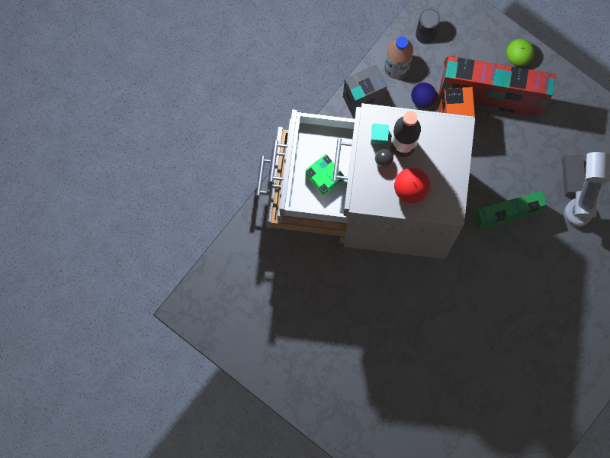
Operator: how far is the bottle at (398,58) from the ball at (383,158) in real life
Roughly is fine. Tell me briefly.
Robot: distance from the ball at (383,158) to the bottle at (398,58) is roughly 0.5 m
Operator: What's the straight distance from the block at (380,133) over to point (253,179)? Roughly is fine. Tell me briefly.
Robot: As the crow flies, the block at (380,133) to point (253,179) is 1.4 m.
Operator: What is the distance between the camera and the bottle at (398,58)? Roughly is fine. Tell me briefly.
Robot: The estimated depth of the bottle at (398,58) from the camera is 3.6 m.
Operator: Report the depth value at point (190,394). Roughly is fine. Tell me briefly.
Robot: The z-distance from the camera to point (190,394) is 4.5 m.
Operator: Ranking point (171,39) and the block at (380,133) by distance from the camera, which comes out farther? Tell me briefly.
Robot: Given point (171,39) and the block at (380,133), the farther one from the lens is point (171,39).
